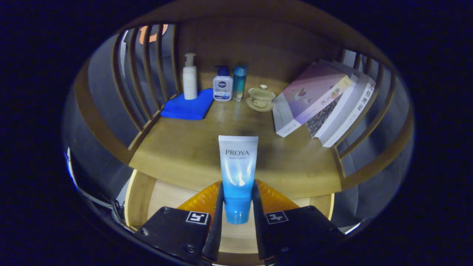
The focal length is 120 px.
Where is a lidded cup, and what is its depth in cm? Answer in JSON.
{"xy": [261, 97], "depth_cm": 30.6}
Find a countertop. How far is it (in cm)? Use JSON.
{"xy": [184, 147], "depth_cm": 23.3}
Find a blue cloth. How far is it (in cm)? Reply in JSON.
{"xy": [186, 107], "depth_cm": 29.0}
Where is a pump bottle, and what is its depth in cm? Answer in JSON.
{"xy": [190, 77], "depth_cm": 29.0}
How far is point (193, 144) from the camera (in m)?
0.243
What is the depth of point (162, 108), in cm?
29.0
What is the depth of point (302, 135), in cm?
29.4
